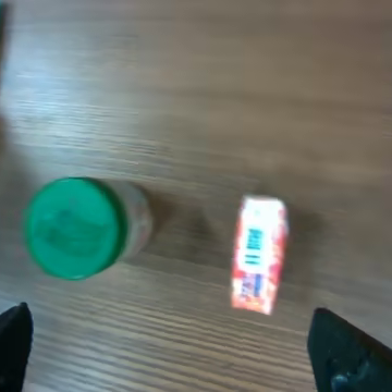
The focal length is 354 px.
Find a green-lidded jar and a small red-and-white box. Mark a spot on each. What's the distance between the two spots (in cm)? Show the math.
Green-lidded jar: at (78, 226), depth ≈ 22.1 cm
Small red-and-white box: at (261, 252), depth ≈ 22.4 cm
Difference across the image ≈ 11.7 cm
Depth difference = 22.4 - 22.1 = 0.3 cm
Straight-line distance = sqrt(difference across the image^2 + depth difference^2) = sqrt(11.7^2 + 0.3^2) = 11.7 cm
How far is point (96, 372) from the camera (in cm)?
31.2
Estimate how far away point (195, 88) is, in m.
0.286
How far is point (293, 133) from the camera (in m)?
0.269
